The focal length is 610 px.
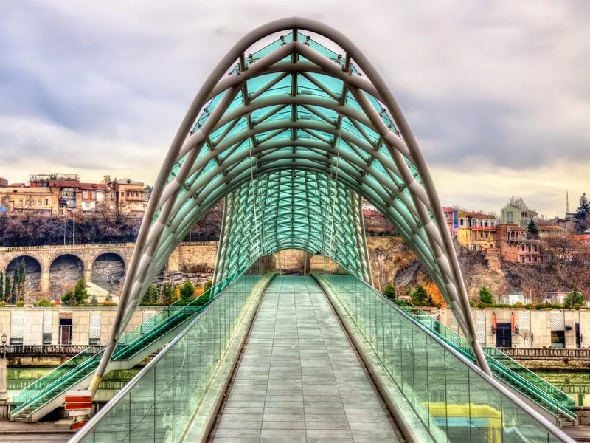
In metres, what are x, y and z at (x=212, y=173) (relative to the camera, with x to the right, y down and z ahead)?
(-3.80, -2.23, 28.03)

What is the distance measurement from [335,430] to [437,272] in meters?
21.2

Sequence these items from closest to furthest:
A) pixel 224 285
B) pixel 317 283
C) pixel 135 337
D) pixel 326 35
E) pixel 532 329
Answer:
1. pixel 326 35
2. pixel 224 285
3. pixel 135 337
4. pixel 317 283
5. pixel 532 329

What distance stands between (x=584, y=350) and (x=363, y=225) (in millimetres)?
20935

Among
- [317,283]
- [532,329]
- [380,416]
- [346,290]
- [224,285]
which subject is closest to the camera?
[380,416]

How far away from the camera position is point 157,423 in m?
7.04

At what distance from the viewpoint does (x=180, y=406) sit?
28.4ft

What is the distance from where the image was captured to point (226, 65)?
16703 millimetres

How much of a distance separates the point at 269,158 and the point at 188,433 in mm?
25547

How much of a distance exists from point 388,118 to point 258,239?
147ft

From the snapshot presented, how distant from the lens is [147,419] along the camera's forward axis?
6512 millimetres

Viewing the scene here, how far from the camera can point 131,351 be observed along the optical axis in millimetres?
29891

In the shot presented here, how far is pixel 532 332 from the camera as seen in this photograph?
6044 centimetres

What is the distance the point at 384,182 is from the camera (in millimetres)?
27922

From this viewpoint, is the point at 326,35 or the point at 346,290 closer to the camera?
the point at 326,35

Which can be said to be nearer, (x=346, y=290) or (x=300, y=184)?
(x=346, y=290)

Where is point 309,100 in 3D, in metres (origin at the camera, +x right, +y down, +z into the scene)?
(0.55, -4.62, 23.09)

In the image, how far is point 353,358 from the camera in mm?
15805

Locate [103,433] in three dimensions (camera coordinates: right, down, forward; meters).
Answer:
(-1.55, 1.71, 4.92)

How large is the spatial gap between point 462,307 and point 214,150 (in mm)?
11635

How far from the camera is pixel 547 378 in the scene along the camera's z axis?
48500 millimetres

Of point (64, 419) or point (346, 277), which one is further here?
point (64, 419)

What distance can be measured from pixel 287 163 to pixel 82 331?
33.8 meters
